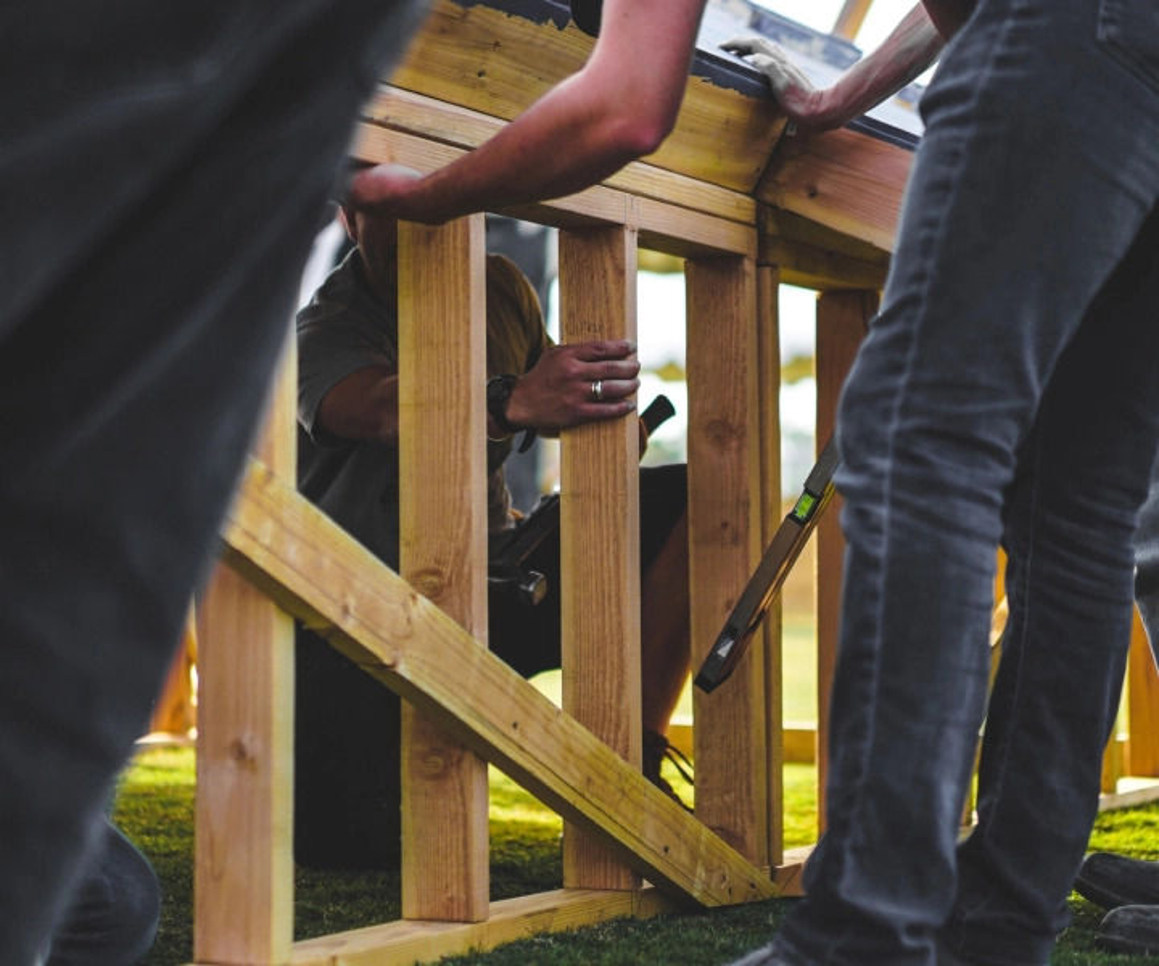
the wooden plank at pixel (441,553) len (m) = 0.65
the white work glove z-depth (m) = 2.78
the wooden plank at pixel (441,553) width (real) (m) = 0.08
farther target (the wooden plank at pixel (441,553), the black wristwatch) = black wristwatch
